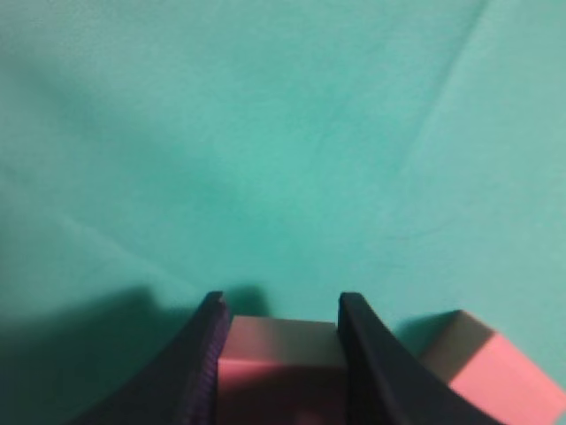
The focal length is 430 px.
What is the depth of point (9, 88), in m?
0.17
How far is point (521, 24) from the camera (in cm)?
16.1
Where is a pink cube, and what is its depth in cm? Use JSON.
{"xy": [281, 367], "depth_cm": 10.3}
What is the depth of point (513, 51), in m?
0.16
